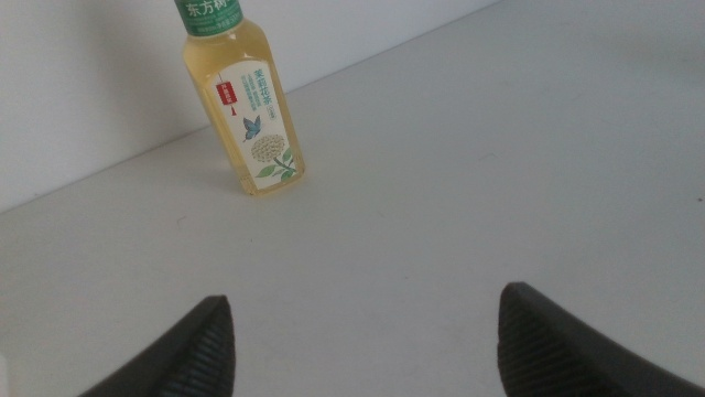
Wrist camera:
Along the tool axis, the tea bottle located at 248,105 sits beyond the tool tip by 28.1 centimeters.
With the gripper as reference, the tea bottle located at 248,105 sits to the left.
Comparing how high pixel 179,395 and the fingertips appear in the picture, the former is lower.
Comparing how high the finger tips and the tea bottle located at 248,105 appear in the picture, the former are lower.
